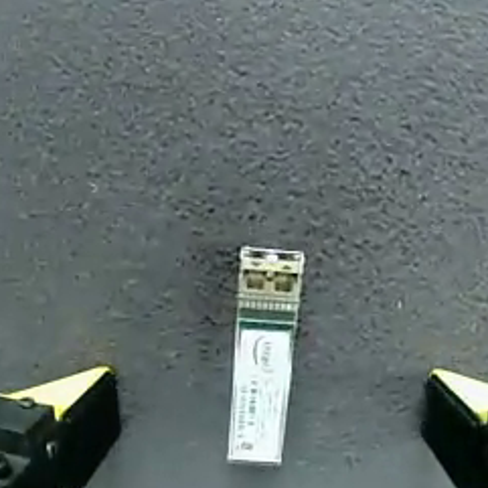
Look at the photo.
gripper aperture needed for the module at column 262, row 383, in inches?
Probably around 0.5 in.
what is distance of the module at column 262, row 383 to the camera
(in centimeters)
Around 9.3 cm.
